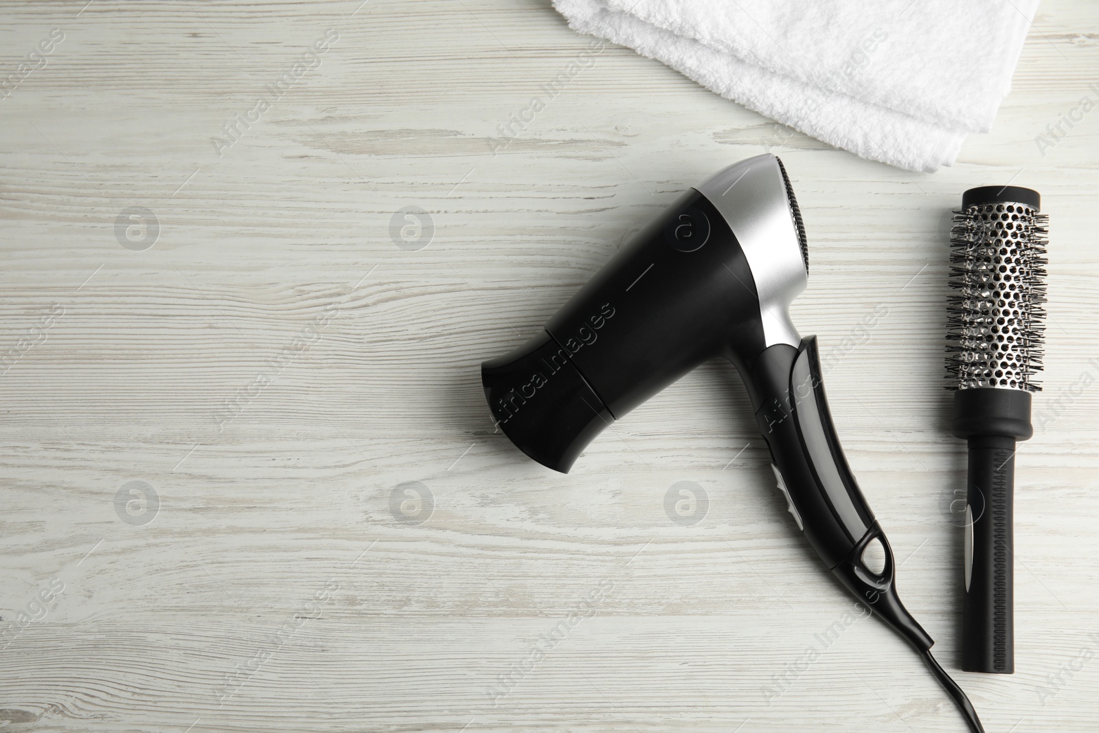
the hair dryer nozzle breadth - 6.3 cm
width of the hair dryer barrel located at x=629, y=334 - 6.5 cm
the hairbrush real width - 4.6 cm
